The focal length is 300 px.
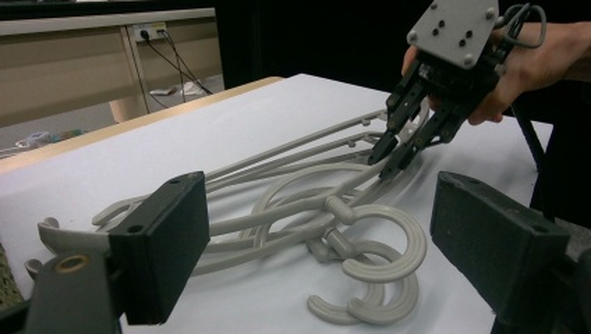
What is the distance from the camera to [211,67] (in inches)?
74.99

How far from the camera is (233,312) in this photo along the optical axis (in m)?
0.214

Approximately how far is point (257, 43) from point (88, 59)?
0.820 m

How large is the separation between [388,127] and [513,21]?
0.137 meters

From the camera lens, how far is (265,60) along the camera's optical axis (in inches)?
60.98

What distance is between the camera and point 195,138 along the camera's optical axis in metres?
0.451

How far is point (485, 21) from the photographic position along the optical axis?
219mm

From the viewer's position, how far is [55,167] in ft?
1.247

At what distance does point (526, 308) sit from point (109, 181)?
0.394 metres

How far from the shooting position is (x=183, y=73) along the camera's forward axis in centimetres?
178.7

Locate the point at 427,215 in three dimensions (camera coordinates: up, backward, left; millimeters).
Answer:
(-48, -304, -133)

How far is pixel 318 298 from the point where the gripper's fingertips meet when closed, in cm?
13.9

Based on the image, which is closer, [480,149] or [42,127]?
[480,149]

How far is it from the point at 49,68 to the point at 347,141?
1595mm

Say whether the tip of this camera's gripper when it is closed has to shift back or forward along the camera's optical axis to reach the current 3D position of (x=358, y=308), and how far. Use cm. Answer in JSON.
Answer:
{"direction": "forward", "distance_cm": 9.9}

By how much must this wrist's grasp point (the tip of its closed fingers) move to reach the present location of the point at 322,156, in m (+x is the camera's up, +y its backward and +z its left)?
(0.022, -0.292, -0.027)

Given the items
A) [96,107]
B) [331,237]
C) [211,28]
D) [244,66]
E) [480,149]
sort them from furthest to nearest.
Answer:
[96,107], [211,28], [244,66], [480,149], [331,237]

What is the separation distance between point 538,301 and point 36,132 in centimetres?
251.2

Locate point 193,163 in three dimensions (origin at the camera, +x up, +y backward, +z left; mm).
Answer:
(5, -388, 132)

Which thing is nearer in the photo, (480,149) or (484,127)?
(480,149)

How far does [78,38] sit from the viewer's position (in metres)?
1.394

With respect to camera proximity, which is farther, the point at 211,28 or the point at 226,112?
the point at 211,28

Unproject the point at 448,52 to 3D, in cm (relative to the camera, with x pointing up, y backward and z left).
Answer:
(9.0, -23.4, -11.9)

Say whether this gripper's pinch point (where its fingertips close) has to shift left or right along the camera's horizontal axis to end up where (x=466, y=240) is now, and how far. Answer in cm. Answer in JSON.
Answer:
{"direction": "right", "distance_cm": 3.9}

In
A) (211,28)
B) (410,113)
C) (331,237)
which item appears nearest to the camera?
(331,237)

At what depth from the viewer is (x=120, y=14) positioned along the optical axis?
1457 millimetres

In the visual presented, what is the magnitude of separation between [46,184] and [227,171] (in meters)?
0.213
